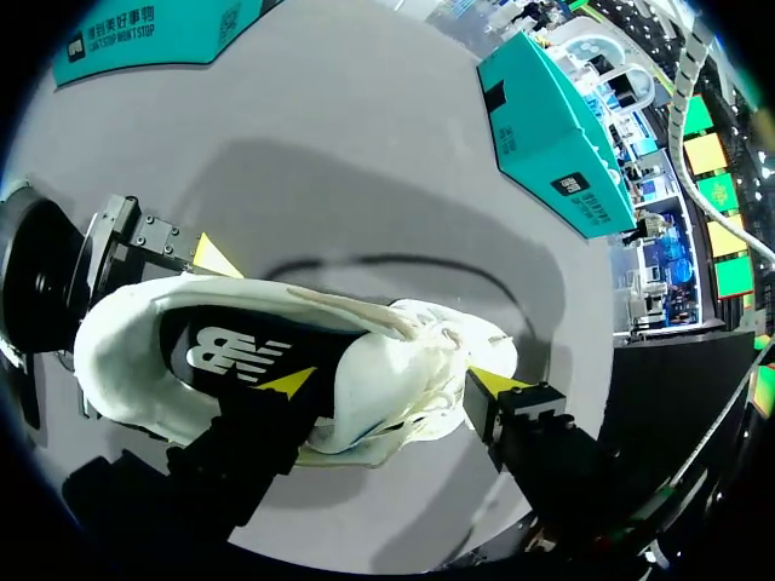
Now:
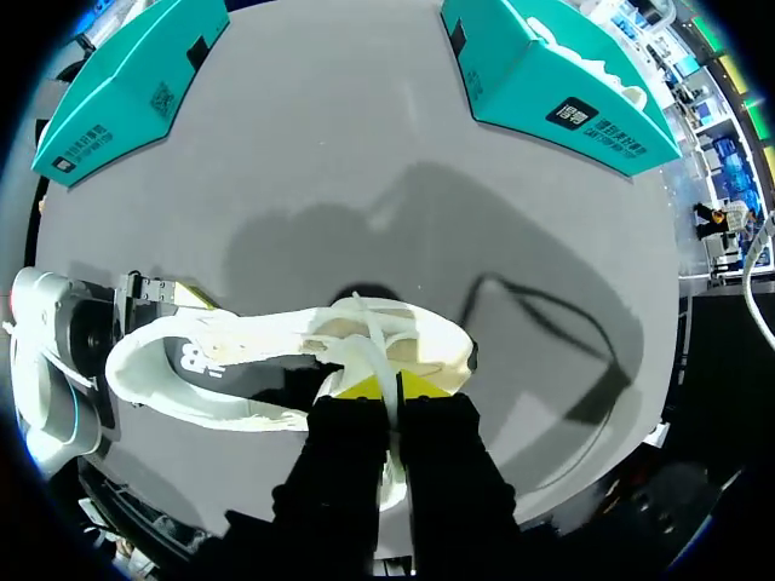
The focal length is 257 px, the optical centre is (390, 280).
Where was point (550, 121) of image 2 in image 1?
[552, 185]
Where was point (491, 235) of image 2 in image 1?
[504, 267]
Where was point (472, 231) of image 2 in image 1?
[493, 261]
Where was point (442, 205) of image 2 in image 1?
[476, 233]
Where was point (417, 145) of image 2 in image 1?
[461, 177]
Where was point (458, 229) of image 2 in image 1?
[485, 256]
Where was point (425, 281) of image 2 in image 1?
[462, 296]
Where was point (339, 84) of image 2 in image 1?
[404, 96]
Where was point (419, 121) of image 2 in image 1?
[463, 157]
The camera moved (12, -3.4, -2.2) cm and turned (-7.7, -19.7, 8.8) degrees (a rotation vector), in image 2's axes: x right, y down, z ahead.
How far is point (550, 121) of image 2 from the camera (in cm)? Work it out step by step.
Same point in image 1: (552, 185)
Lens distortion: too large to triangulate
Estimated depth ≈ 22.3 cm
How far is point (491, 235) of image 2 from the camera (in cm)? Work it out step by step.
Same point in image 1: (504, 267)
Lens distortion: too large to triangulate
Estimated depth ≈ 24.6 cm
